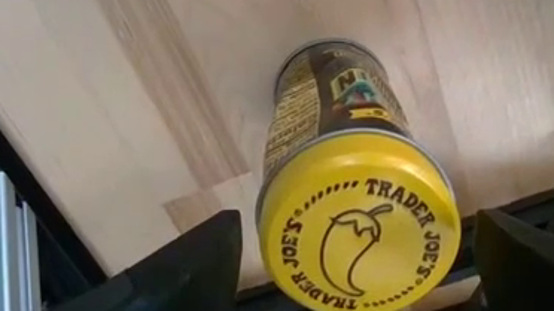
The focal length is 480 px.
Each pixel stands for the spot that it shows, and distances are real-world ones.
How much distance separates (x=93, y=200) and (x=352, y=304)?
0.162 metres

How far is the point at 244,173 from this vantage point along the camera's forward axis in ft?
0.747

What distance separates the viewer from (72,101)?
21.6 centimetres

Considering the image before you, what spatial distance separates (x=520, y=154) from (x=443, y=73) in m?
0.057

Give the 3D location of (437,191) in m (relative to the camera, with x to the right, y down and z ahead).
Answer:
(0.035, 0.008, 0.104)

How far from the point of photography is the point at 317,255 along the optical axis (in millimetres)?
110

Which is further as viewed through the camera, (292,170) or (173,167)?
(173,167)

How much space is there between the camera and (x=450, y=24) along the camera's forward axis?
0.633ft

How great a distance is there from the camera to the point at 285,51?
20.1cm

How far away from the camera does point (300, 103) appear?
0.147 m

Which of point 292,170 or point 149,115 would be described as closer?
point 292,170

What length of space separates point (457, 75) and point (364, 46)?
43 mm

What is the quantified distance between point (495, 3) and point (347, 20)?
0.060 meters

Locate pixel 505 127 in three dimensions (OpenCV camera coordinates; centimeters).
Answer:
(10.3, -1.3, 21.2)

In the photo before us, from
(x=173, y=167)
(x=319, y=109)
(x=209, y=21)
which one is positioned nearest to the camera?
(x=319, y=109)

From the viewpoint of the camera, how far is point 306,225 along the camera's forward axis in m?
0.108

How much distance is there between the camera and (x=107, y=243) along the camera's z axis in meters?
0.250

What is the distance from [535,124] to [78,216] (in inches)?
8.62

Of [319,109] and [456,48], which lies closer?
[319,109]

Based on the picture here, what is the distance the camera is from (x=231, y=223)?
0.097 metres

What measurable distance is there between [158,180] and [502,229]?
0.168 m

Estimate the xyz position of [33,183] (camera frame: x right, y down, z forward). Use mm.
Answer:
(-112, 13, 234)

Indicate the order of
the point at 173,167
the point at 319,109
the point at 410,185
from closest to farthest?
the point at 410,185 → the point at 319,109 → the point at 173,167
